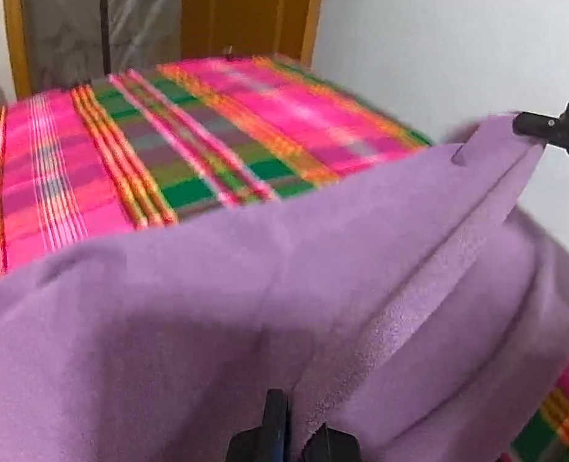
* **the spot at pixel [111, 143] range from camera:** 341mm.
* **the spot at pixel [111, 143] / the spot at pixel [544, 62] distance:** 907mm.
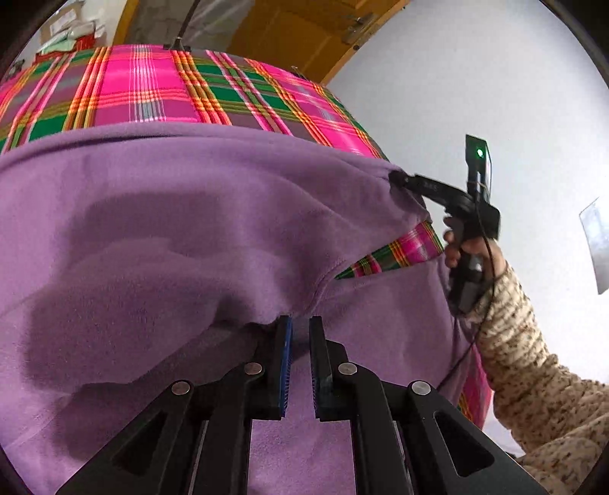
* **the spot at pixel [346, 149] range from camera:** 307mm.
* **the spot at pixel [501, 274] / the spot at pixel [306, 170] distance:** 256mm.
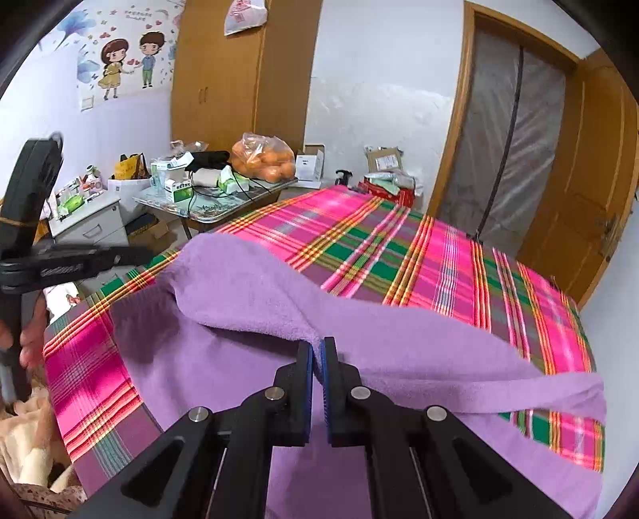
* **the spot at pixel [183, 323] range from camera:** 212mm.
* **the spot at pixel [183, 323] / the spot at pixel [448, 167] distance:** 1549mm.
